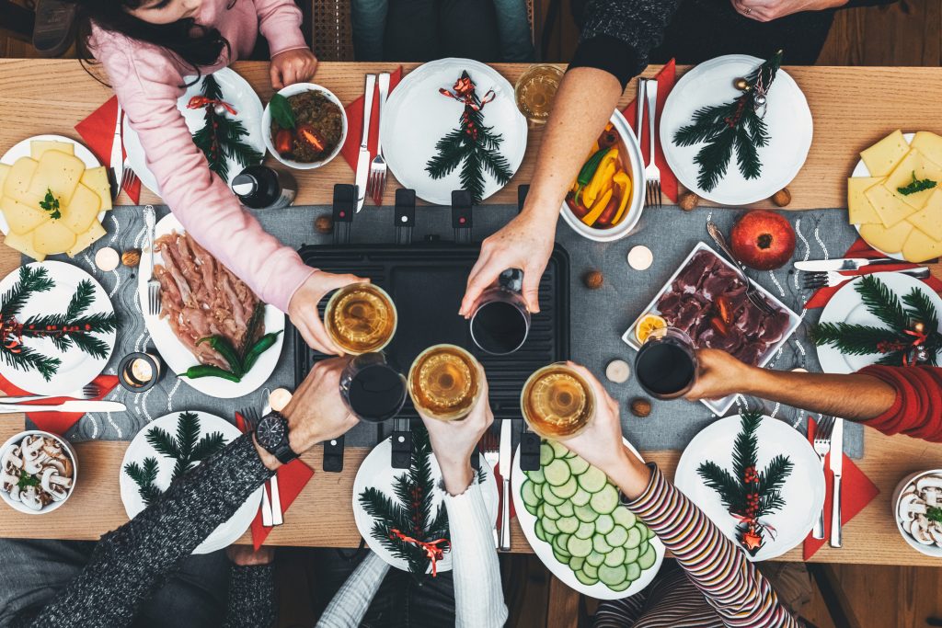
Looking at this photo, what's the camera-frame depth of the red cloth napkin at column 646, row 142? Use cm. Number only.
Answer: 116.3
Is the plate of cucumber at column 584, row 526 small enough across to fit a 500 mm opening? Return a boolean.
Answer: True
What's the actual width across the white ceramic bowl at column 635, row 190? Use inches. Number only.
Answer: 5.1
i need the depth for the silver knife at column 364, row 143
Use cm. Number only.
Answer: 117.7
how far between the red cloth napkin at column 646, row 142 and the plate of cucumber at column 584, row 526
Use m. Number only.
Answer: 0.673
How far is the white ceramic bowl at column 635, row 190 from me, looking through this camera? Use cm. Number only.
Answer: 110.2
